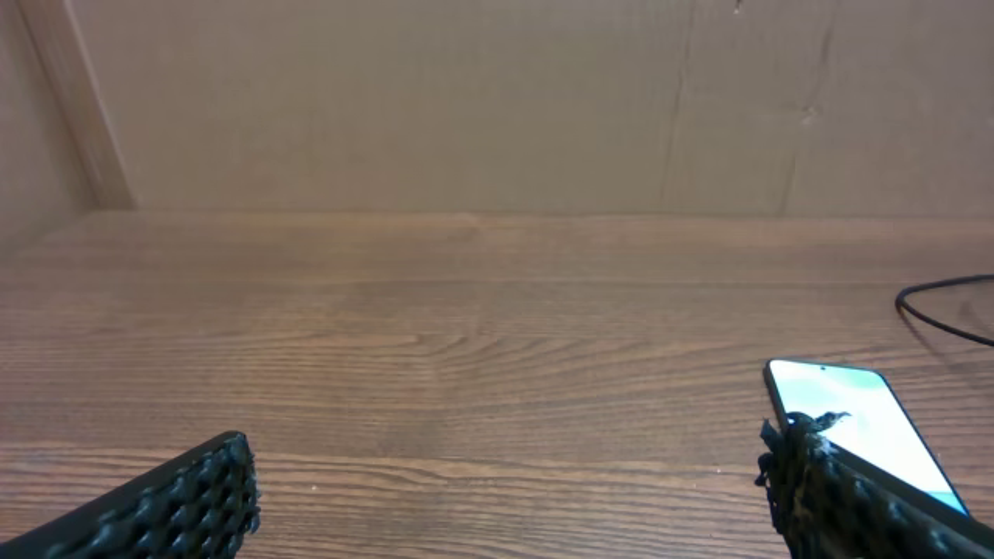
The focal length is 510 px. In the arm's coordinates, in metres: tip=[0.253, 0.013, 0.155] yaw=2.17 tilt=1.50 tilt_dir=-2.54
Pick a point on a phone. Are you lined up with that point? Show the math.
Phone: at (816, 388)
Going straight down, the gripper lands: below the image
Offset right in the image ≈ 0.215 m
Offset up in the image ≈ 0.191 m
Image right, in the arm's axes = (cos(yaw), sin(yaw)) = (cos(2.17), sin(2.17)) = (-0.564, 0.826)
Image up, in the arm's axes = (-sin(yaw), cos(yaw)) = (-0.826, -0.564)
Move = offset right × image right + offset up × image up = 0.215 × (-0.564, 0.826) + 0.191 × (-0.826, -0.564) = (-0.279, 0.070) m
New position = tip + move = (0.253, 0.013) + (-0.279, 0.070) = (-0.026, 0.083) m
Length of the move = √((-0.279)² + 0.070²) = 0.288 m
Lined up (within 0.02 m)? 0.288 ≥ 0.02, so no
